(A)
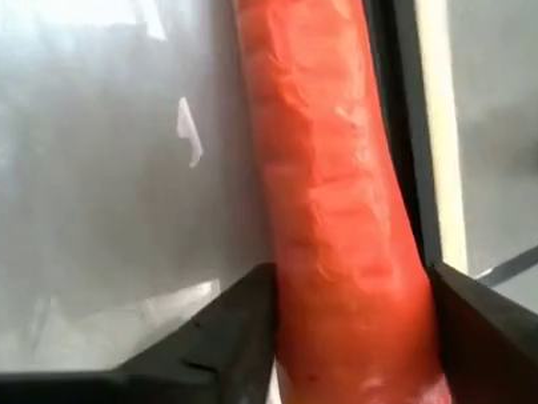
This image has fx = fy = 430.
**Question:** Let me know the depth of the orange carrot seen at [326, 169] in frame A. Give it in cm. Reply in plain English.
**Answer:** The camera sees the orange carrot seen at [326, 169] in frame A at a depth of 9.2 centimeters.

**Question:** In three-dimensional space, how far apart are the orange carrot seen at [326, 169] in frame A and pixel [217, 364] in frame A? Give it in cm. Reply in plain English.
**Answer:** The vector from the orange carrot seen at [326, 169] in frame A to pixel [217, 364] in frame A has a length of 4.7 centimeters.

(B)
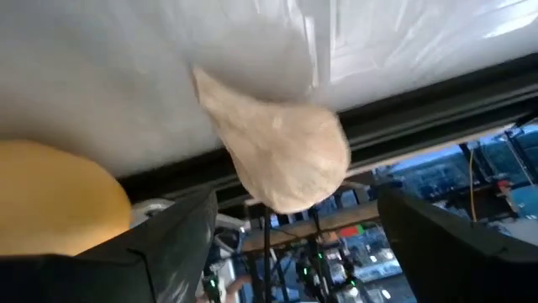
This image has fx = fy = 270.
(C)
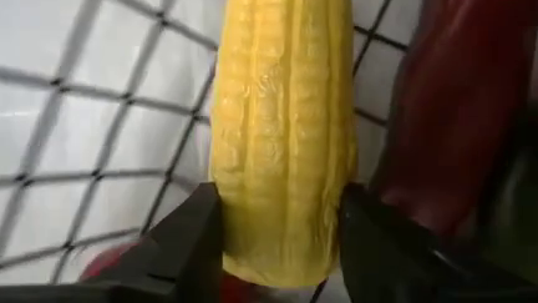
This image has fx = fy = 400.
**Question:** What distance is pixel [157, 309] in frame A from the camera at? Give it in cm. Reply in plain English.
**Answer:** The scene depth at pixel [157, 309] in frame A is 12.7 centimeters.

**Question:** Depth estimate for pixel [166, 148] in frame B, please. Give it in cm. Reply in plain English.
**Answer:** The estimated depth of pixel [166, 148] in frame B from the camera is 15.3 centimeters.

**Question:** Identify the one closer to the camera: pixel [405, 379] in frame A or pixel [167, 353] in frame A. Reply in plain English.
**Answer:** Between pixel [405, 379] in frame A and pixel [167, 353] in frame A, the one closer to the camera is pixel [167, 353] in frame A.

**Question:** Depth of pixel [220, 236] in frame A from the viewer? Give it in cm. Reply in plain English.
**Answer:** Pixel [220, 236] in frame A is at a depth of 13.0 centimeters.

